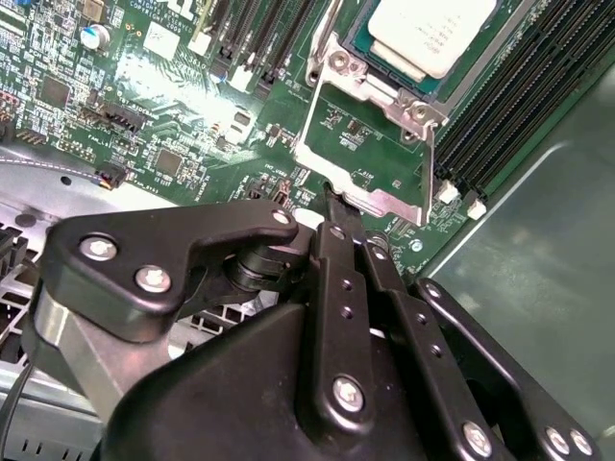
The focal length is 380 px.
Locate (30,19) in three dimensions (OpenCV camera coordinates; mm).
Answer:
(-117, -88, 160)

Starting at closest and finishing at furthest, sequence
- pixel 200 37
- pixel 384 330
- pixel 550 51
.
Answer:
pixel 384 330 → pixel 200 37 → pixel 550 51

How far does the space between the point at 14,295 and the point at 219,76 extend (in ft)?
0.490

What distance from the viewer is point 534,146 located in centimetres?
19.7

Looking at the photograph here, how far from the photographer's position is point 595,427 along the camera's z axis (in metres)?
0.127

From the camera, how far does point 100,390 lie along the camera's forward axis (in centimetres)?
6.5

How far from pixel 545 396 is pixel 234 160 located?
0.528ft

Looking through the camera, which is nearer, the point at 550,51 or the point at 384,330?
the point at 384,330

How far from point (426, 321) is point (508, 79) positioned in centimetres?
13.9

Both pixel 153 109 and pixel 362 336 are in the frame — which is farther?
pixel 153 109

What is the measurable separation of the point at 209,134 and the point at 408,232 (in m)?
0.124

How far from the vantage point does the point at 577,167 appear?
0.175 metres

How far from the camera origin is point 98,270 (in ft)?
0.219

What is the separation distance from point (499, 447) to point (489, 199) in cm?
17.1

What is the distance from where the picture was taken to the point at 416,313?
0.325ft

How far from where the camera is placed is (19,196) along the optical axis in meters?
0.218

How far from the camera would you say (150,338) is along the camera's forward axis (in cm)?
7.0

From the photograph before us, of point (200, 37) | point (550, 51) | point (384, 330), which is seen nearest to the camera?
point (384, 330)

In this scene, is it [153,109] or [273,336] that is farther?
[153,109]

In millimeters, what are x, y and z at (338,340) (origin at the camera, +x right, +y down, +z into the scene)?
(6, 22, 75)

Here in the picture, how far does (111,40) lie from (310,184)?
4.46 inches

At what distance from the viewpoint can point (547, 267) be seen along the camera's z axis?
16.7 cm

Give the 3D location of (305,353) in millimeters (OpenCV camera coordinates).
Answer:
(0, 25, 75)
